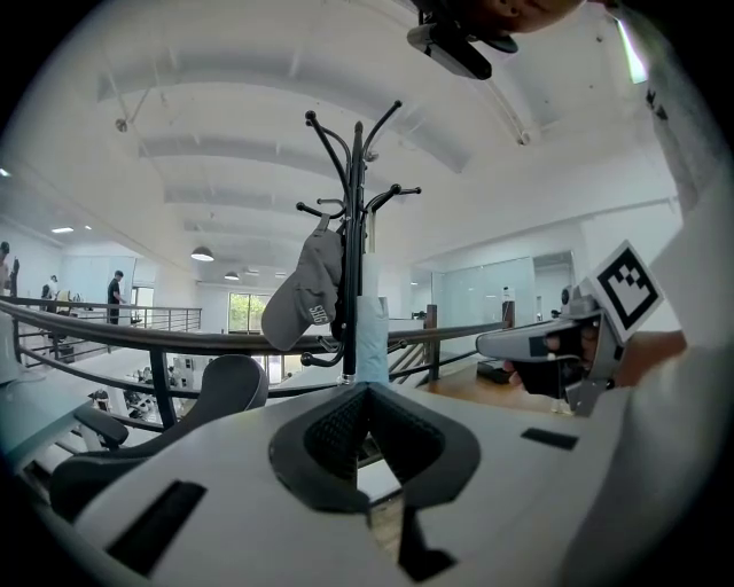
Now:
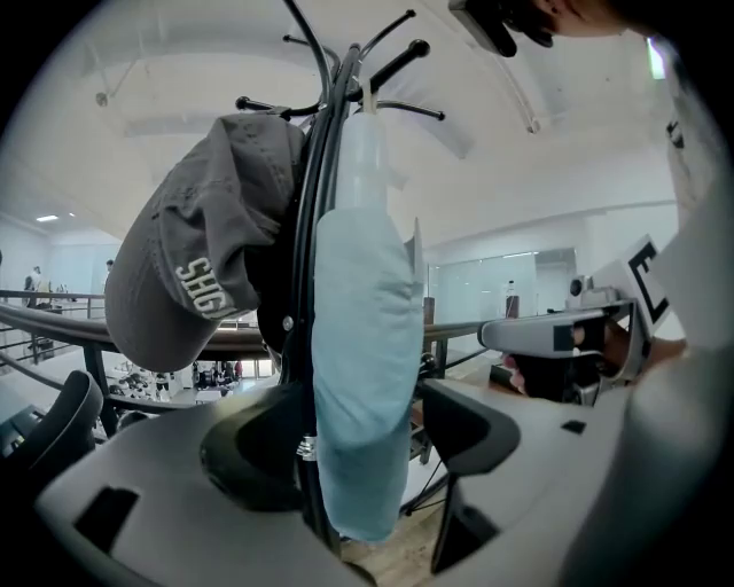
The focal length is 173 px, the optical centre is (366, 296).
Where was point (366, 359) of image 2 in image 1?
[374, 331]
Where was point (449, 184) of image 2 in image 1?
[447, 196]
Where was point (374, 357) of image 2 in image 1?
[376, 330]
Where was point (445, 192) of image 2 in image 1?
[444, 204]
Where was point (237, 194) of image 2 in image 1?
[330, 282]
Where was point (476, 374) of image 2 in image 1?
[466, 371]
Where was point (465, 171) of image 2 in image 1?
[462, 184]
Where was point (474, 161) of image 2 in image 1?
[470, 174]
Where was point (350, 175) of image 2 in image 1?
[368, 280]
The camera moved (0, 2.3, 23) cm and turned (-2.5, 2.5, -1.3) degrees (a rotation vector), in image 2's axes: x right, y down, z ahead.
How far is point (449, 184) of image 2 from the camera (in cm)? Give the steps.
Same point in image 1: (447, 196)
Lens distortion: too large to triangulate
Estimated depth ≈ 255.3 cm
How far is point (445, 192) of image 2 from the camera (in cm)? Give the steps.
Same point in image 1: (444, 204)
Lens distortion: too large to triangulate
Estimated depth ≈ 262.6 cm
